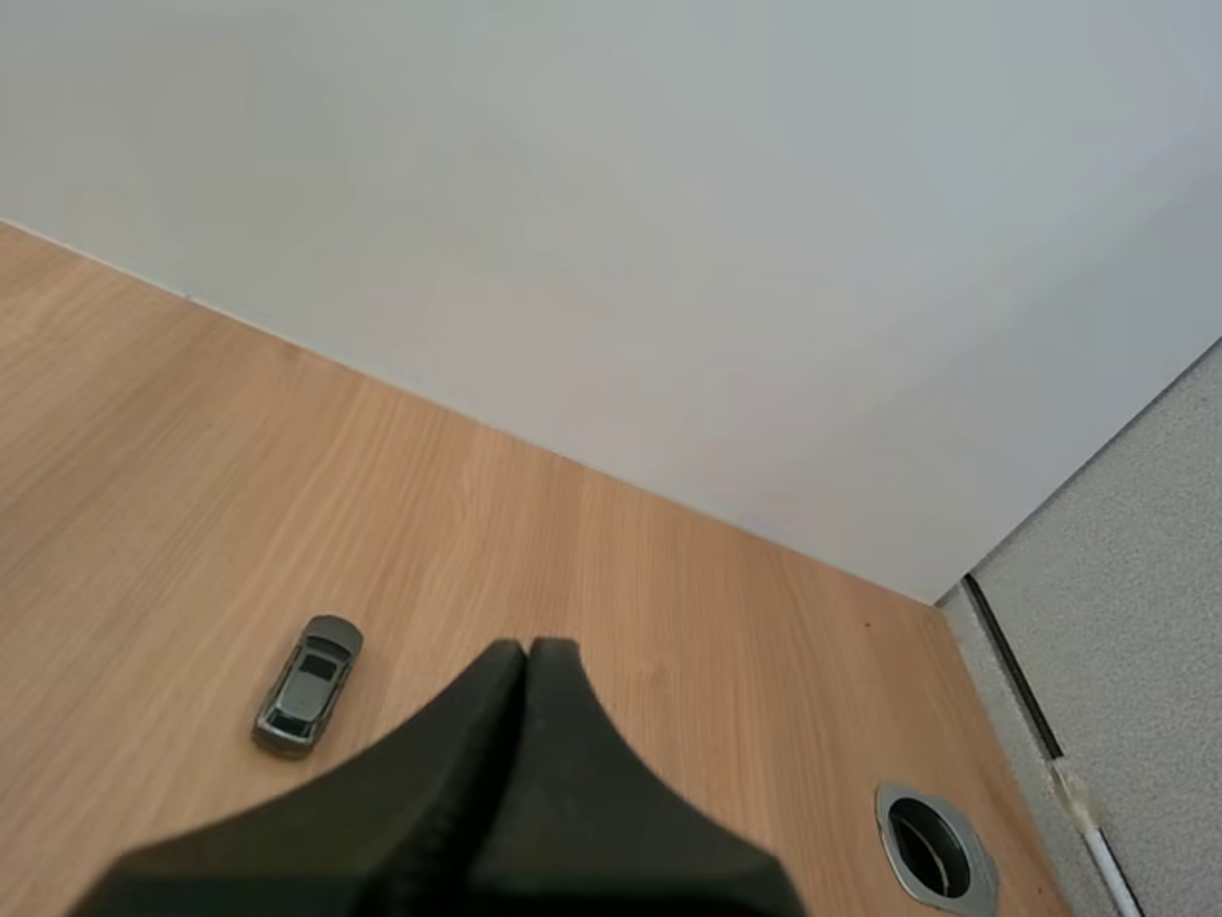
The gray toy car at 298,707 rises 23mm from the table.
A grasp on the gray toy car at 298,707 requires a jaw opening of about 24mm.
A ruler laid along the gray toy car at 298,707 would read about 64mm.
